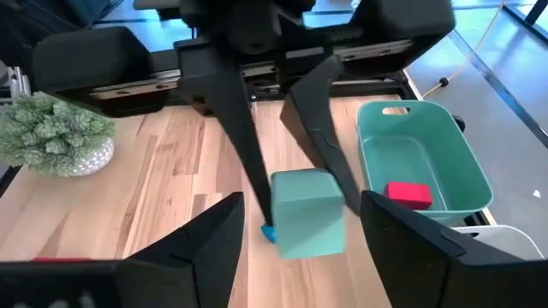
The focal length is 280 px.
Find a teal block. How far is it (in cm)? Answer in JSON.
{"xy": [306, 195], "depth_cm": 11.3}
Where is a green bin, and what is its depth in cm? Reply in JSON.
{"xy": [413, 145], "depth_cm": 49.8}
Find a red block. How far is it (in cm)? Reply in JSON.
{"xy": [412, 195], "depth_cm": 39.5}
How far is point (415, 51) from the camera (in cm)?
15.3
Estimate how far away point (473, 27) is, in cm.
257.0
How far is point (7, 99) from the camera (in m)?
0.502
